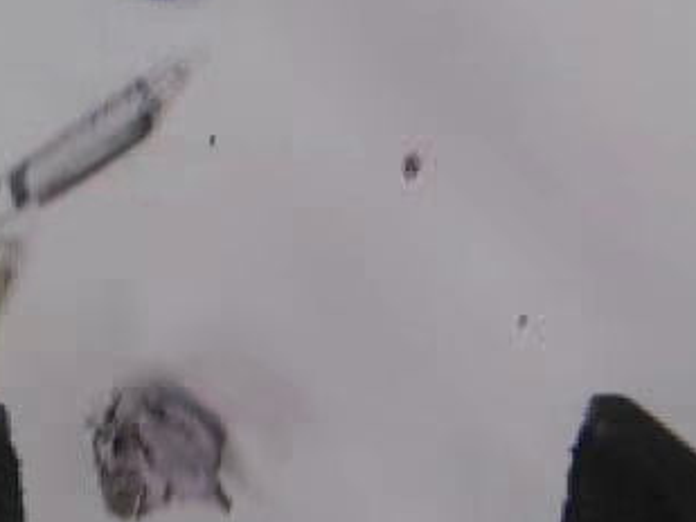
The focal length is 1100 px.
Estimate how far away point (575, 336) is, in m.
0.332
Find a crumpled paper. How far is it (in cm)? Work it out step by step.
Pixel: (158, 451)
Edge pixels: (153, 378), (166, 508)
Size in the image = √((166 - 153)² + (508 - 378)²) = 131 px
True size ≈ 3.9 cm
Distance from the camera = focal length × true size / size in the image = 1100 × 3.9 / 131 = 32.7 cm
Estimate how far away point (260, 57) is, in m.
0.329
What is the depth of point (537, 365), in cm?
33.4
